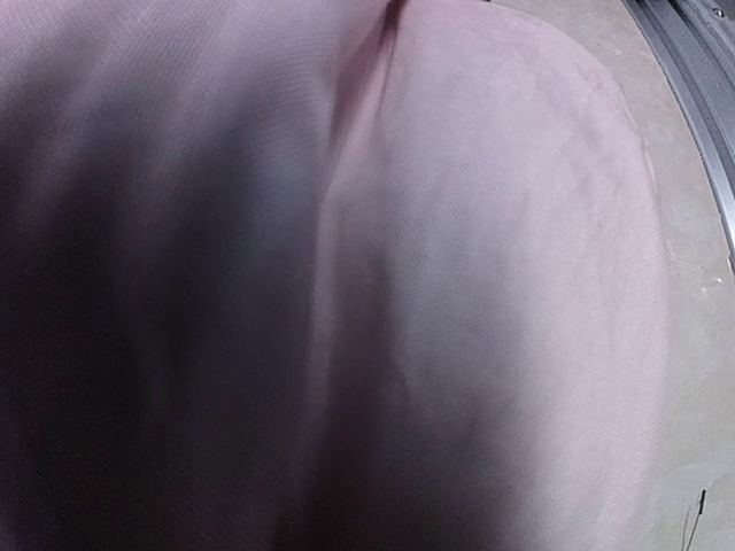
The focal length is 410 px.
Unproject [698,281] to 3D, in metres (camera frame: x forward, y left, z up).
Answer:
(0.106, -0.113, -0.002)

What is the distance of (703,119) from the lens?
13.2 cm

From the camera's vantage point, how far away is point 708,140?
0.127 m

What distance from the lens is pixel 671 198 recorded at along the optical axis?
0.122 meters

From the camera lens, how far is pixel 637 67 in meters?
0.153

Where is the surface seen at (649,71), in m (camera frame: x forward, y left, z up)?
(0.151, -0.141, 0.102)

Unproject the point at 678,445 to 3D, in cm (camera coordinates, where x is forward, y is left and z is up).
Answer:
(8.8, -9.1, -5.0)

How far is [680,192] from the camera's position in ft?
0.398

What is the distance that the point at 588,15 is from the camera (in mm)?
178

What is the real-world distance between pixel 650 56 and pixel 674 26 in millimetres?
53

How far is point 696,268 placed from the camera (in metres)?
0.109

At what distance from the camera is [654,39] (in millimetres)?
161

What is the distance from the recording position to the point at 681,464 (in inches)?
3.35
